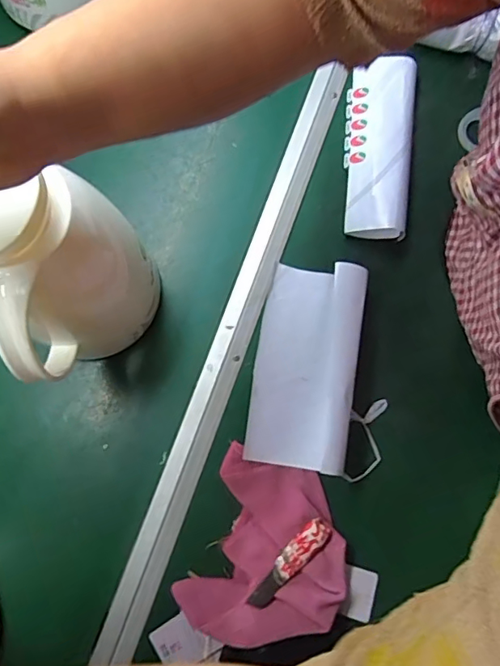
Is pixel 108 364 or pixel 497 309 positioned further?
pixel 108 364

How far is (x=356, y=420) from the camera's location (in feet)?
1.87

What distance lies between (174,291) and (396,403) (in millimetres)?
299

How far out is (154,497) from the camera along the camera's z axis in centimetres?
54.7

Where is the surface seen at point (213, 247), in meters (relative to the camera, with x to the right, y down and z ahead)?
(-0.046, -0.107, 0.623)

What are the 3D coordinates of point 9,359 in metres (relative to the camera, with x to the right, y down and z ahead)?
(-0.192, 0.021, 0.396)

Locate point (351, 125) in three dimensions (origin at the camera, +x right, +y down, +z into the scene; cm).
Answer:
(12.7, -26.0, 62.4)

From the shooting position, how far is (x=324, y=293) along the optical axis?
1.941 ft

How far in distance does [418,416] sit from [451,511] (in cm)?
10.9

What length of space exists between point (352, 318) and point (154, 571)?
34.8 cm

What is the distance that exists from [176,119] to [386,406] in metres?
0.41

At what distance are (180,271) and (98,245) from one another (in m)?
0.17

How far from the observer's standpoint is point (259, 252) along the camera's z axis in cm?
59.4

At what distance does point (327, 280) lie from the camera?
23.50 inches

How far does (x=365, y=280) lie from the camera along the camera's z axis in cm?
56.2

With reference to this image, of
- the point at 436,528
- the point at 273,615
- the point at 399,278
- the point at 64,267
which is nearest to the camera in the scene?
the point at 64,267

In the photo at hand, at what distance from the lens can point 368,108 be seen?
620 millimetres

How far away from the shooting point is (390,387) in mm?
588

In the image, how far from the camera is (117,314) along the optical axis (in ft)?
1.68

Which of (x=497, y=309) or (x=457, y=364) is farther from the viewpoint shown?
(x=457, y=364)

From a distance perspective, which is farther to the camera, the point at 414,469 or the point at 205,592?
the point at 414,469

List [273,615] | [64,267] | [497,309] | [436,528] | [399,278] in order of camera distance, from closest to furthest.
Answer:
[497,309], [64,267], [273,615], [436,528], [399,278]

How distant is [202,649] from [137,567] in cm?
10.7
